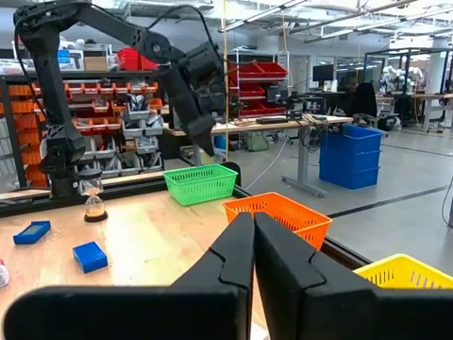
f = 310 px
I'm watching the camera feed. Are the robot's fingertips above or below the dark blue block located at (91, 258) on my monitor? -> above
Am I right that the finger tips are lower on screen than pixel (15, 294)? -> no
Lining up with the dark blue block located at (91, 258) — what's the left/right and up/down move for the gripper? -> left: 0.205 m, then down: 0.217 m
